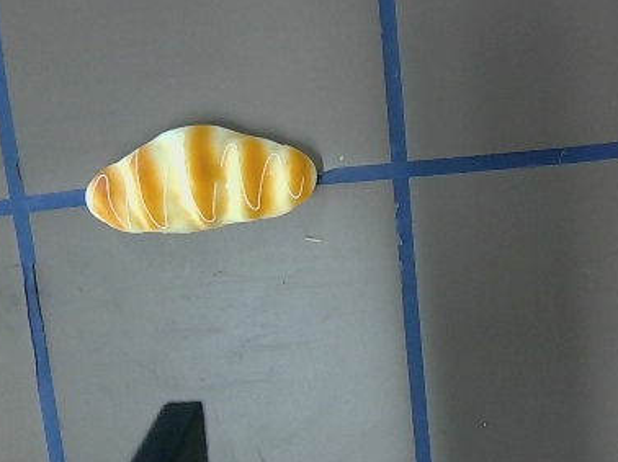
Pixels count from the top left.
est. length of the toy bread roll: 13.3cm
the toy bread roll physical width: 6.0cm
